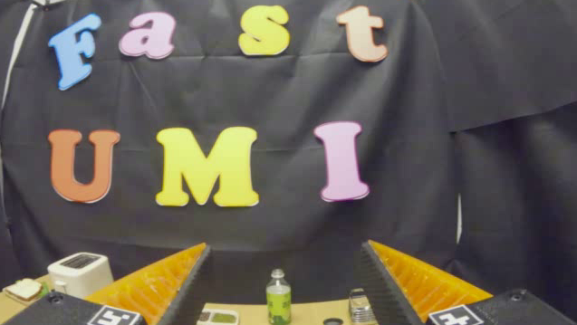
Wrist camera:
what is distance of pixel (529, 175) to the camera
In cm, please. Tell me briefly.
Pixel (529, 175) sits 59.6 cm from the camera.

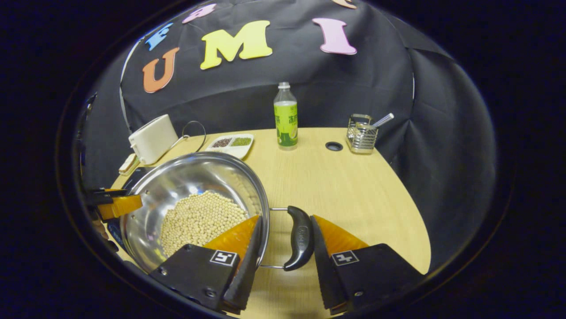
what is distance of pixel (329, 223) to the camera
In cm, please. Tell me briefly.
Pixel (329, 223) sits 12.0 cm from the camera.

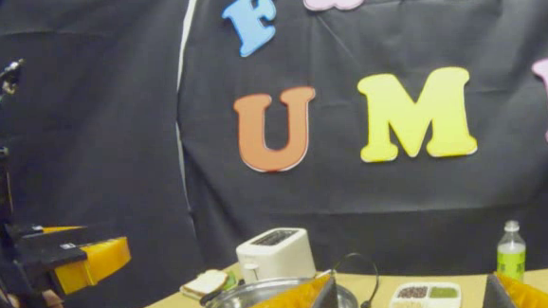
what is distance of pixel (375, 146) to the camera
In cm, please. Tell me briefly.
Pixel (375, 146) sits 88.4 cm from the camera.

